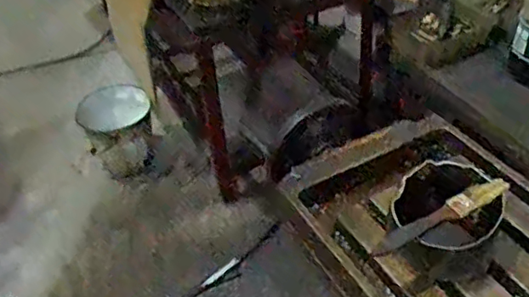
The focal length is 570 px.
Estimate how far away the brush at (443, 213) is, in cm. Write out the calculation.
Edge pixels: (370, 255), (504, 180)
True size across the line of sight: about 14.8 cm
Size in pixels = sqrt((504 - 370)^2 + (255 - 180)^2) = 154 px
Depth = focal length * true size / size in pixels = 570 * 14.8 / 154 = 54.8 cm
